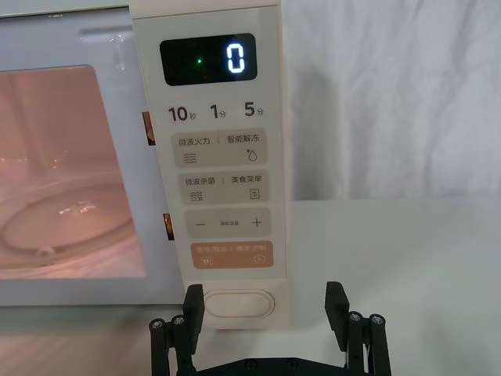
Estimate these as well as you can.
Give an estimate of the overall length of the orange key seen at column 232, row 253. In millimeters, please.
58 mm.

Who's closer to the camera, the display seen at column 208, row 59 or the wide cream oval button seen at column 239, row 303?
The display is the nearer one.

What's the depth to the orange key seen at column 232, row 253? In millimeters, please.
Close to 221 mm.

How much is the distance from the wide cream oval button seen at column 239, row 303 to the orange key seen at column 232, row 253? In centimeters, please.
~5 cm

